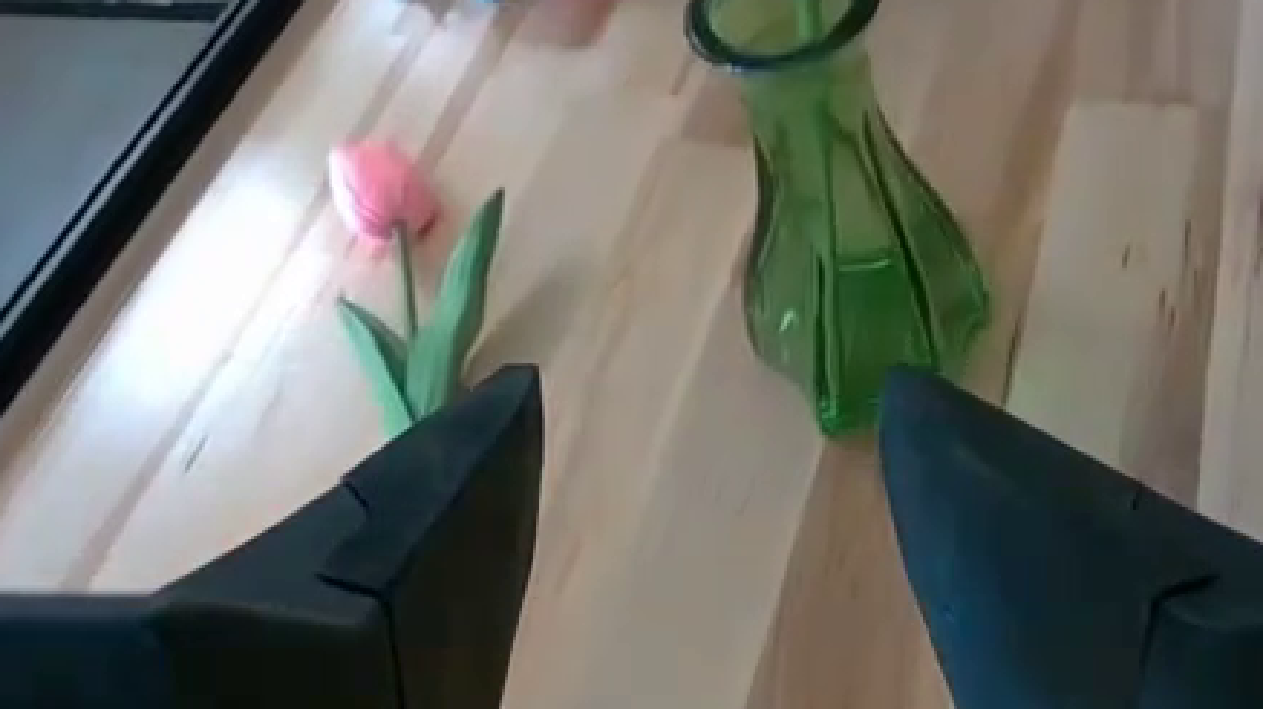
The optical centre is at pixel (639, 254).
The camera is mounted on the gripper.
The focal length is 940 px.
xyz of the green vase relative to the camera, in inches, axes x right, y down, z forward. (2.1, 0.2, 8.7)
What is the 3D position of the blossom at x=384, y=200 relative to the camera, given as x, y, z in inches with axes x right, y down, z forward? (-3.6, -0.8, 13.3)
